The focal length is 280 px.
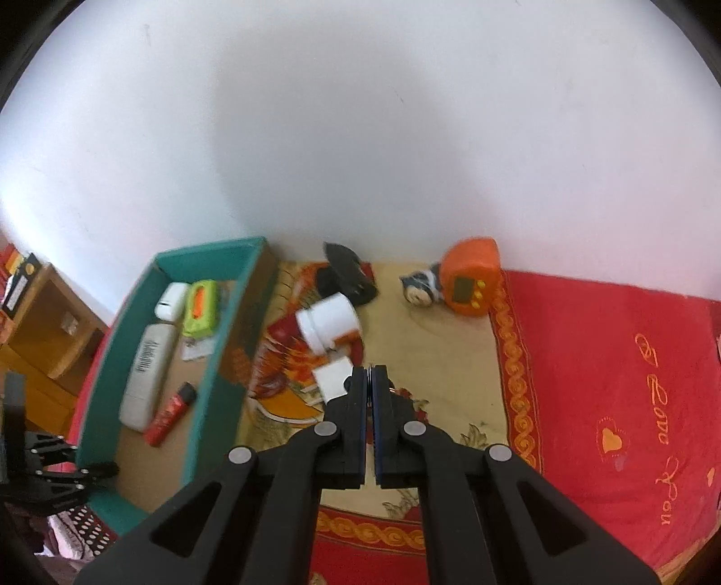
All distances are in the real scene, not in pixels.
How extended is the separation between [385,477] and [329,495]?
138 mm

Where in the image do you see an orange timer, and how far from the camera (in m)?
[471,278], 0.206 m

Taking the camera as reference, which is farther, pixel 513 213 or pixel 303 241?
pixel 303 241

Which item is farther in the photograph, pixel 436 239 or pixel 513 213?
pixel 436 239

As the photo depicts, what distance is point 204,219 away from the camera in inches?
11.19

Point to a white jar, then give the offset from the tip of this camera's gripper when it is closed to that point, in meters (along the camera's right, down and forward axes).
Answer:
(330, 321), offset (-0.028, -0.023, 0.088)

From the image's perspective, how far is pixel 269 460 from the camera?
0.227 ft

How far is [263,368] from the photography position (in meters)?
0.237

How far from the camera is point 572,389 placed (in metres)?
0.181

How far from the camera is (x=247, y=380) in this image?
22.9 centimetres

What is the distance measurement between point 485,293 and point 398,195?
11.3 cm

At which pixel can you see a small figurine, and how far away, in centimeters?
(419, 284), 23.2 centimeters

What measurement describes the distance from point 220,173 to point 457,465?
297 mm

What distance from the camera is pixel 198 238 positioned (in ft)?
1.019

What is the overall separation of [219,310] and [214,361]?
11.1 centimetres

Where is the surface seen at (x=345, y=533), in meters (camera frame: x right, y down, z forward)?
(-0.014, 0.162, 0.147)

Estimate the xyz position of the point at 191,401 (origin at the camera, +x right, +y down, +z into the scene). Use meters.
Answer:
(-0.166, 0.094, 0.218)

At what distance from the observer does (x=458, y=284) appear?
21.6 centimetres

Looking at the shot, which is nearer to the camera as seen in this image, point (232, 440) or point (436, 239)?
point (232, 440)

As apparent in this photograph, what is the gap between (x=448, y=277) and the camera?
0.215m
